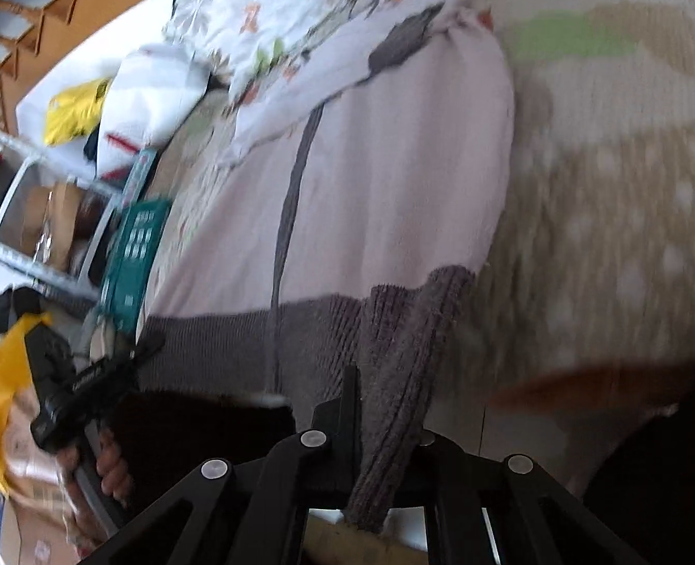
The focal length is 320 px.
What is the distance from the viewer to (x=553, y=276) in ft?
0.363

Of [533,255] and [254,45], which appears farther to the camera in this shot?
[254,45]

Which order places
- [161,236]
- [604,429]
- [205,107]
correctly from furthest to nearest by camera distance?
[205,107], [161,236], [604,429]

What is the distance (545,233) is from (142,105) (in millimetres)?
1020

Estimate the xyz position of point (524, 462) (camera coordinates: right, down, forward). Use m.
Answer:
(0.045, 0.046, 0.063)

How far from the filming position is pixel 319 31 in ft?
1.501

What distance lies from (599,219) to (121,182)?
1212 mm

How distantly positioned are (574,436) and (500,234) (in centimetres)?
9.4

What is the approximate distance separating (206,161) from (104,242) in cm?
61.1

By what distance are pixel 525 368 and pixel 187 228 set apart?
58.1cm

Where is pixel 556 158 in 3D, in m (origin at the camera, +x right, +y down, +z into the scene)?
(0.102, -0.062, 0.124)

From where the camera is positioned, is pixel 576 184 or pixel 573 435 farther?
pixel 576 184

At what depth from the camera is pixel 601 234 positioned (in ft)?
0.328

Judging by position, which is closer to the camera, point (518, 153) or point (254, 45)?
point (518, 153)

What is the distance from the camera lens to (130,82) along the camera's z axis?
636mm

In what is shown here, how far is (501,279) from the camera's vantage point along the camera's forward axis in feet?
0.417

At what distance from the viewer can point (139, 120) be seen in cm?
70.7

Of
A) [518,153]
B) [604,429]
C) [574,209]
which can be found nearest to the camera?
[604,429]

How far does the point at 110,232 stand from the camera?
890mm

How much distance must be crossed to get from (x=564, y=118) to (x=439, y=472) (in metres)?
0.175

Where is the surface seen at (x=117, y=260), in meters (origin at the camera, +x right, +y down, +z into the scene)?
(-0.587, -0.060, 0.660)

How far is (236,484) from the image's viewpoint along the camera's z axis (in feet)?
0.215

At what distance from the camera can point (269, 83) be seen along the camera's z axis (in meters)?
0.534
